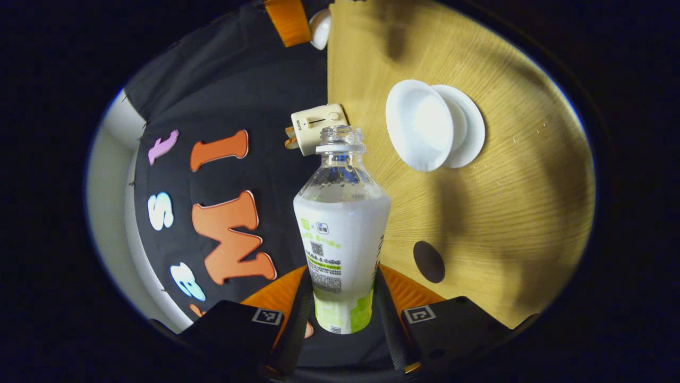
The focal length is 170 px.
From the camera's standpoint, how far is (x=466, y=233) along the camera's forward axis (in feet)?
0.482

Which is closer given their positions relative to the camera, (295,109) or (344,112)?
(344,112)

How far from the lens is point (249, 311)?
2.45 inches

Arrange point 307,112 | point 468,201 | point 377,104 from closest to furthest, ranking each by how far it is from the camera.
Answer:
point 468,201
point 377,104
point 307,112

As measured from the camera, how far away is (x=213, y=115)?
1.879 feet

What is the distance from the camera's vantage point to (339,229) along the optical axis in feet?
0.288

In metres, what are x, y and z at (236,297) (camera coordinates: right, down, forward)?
(-0.400, 0.455, 0.450)

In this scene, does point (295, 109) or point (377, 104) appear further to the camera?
point (295, 109)

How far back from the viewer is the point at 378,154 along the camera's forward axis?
329mm

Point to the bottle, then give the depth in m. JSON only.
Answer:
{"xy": [341, 234], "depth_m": 0.089}

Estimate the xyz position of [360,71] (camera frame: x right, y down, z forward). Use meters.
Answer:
(0.047, -0.304, 0.275)

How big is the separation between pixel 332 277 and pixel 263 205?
0.509 m

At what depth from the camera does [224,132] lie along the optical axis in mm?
569

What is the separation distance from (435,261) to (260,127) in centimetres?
75.0

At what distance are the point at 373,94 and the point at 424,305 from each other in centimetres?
35.4

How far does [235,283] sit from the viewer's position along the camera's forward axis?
463mm

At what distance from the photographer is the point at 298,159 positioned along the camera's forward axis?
0.592 m

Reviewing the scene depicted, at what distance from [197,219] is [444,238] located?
0.758 m

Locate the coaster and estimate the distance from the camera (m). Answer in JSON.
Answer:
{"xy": [428, 261], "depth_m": 0.234}
